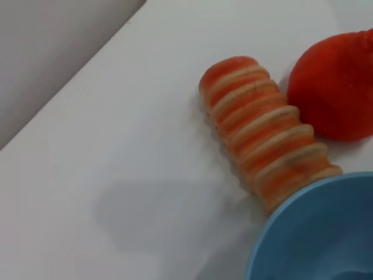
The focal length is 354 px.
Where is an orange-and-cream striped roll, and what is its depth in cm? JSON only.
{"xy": [265, 142], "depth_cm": 25.2}
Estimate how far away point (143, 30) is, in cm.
36.2
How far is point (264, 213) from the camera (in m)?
0.265
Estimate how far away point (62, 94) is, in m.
0.336
